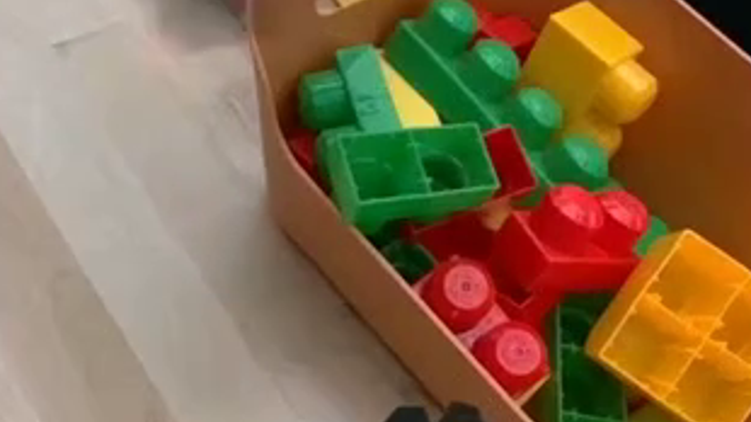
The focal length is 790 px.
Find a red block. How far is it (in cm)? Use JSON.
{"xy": [546, 248], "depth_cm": 32.9}
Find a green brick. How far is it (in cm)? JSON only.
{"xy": [408, 173], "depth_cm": 32.2}
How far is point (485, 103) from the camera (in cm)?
37.8
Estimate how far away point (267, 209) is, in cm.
40.3
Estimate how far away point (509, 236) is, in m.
0.338
